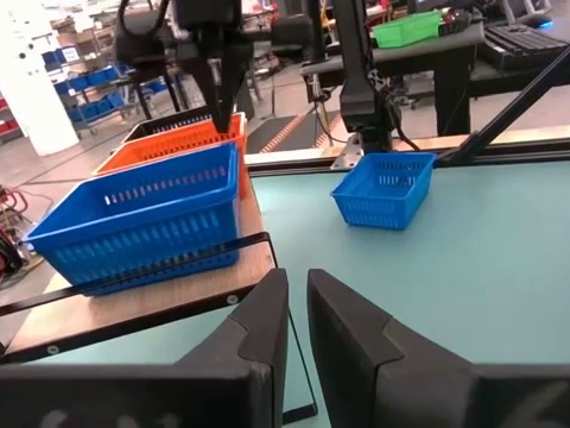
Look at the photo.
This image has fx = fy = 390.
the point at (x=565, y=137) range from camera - 24.9 inches.
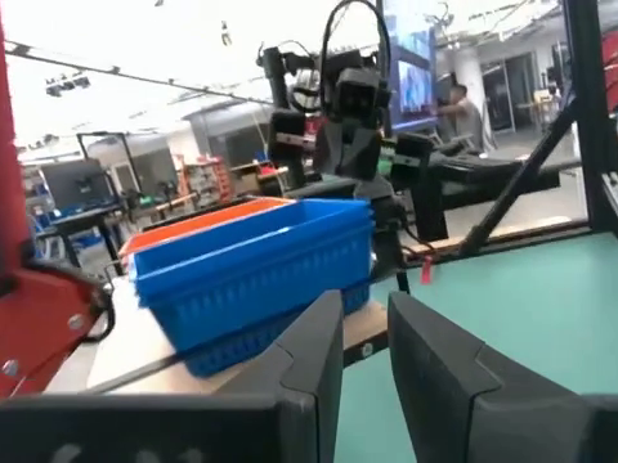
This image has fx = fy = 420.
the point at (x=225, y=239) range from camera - 13.7 inches.
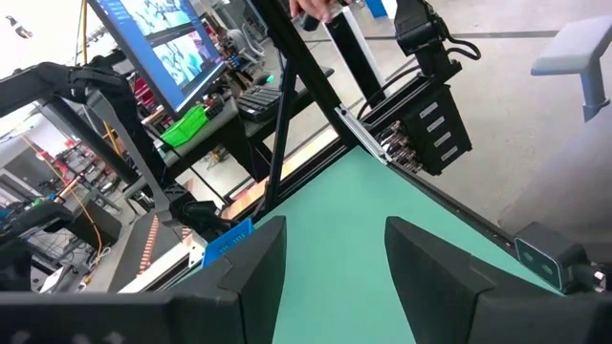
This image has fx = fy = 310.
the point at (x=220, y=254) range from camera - 23.5 inches.
